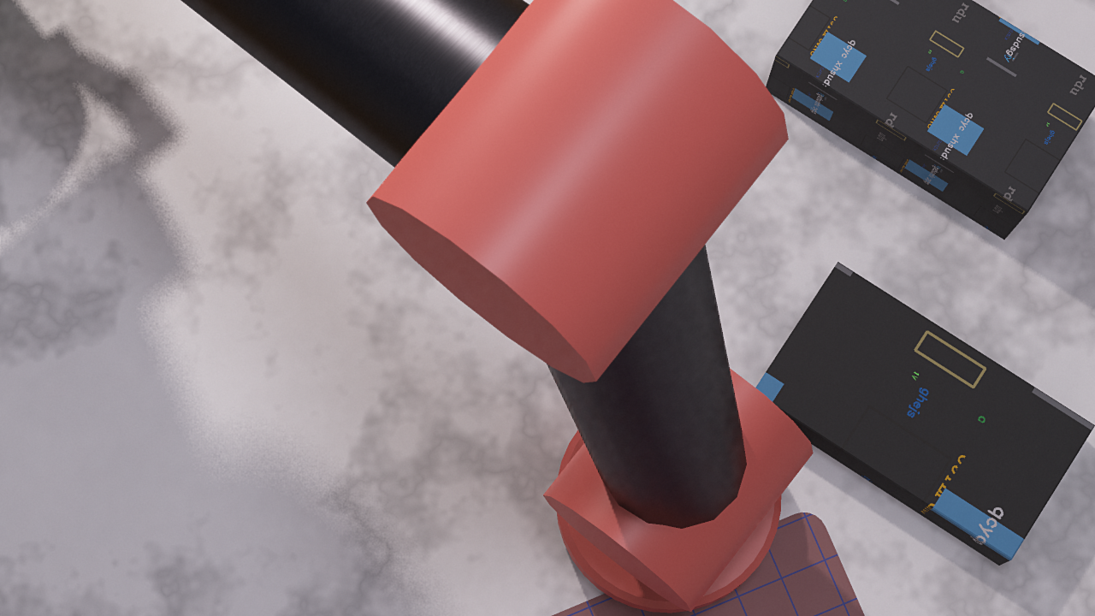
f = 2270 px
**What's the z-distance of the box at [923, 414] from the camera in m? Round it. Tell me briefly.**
It's 1.3 m away.

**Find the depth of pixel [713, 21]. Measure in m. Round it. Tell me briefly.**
That's 1.3 m.

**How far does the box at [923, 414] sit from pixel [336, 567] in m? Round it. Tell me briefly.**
Just about 0.3 m.

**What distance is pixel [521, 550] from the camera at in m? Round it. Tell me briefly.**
Roughly 1.3 m.

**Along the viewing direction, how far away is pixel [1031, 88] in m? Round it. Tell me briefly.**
Around 1.3 m.

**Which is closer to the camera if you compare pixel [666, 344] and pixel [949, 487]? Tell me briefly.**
That's pixel [666, 344].

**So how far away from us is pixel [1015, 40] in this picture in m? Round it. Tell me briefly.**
Approximately 1.3 m.

